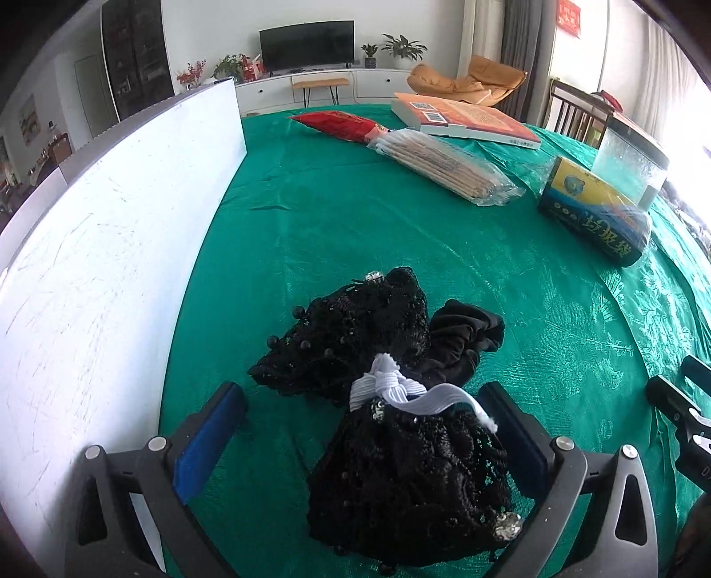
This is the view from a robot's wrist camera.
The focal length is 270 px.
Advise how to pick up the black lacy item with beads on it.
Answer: Grip it gently around its gathered middle so the lace and beads don't snag or tear.
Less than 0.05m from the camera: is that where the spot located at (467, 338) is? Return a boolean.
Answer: False
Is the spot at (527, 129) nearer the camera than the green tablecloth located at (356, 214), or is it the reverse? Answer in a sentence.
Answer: Of the two, the spot at (527, 129) and the green tablecloth located at (356, 214), the one nearest the camera is the green tablecloth located at (356, 214).
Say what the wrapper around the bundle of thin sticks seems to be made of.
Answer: It seems to be made of clear, crinkly plastic.
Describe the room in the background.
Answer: It looks like a bright living room with a television on a long white cabinet, some plants and a tan lounge chair.
